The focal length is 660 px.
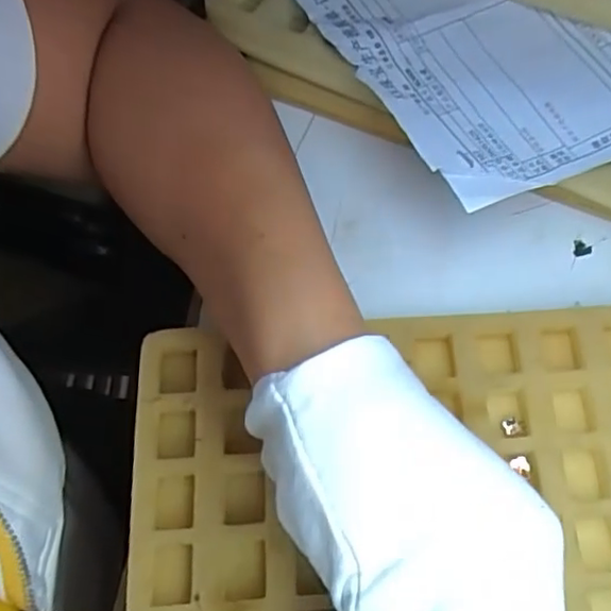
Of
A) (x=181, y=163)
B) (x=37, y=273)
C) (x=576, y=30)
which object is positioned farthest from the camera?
(x=37, y=273)

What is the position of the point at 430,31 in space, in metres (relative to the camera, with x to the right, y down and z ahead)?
(0.055, -0.118, 0.291)

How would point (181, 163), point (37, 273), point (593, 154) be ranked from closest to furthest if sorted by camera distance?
point (181, 163) → point (593, 154) → point (37, 273)

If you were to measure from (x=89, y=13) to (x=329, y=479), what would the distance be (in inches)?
8.82

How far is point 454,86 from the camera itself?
27.8 cm

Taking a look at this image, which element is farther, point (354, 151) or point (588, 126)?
point (354, 151)

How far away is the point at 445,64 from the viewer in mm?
282

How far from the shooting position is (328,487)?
0.16m

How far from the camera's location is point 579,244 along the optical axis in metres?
0.29

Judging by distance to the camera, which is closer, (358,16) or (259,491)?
(259,491)

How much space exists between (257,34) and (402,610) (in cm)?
24.9

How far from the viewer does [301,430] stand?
0.538 feet

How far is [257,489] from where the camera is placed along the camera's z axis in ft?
0.82

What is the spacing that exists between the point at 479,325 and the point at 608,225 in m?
0.09

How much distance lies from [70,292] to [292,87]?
0.31m

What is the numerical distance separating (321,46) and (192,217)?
0.366ft

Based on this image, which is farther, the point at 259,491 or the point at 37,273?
the point at 37,273

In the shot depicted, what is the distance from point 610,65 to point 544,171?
64 millimetres

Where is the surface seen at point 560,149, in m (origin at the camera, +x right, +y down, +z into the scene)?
(0.103, -0.063, 0.263)

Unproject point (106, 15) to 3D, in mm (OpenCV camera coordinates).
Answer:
(-80, -117, 285)

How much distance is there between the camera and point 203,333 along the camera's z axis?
0.27 meters

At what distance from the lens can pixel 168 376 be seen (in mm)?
272

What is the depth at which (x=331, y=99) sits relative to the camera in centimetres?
31.0
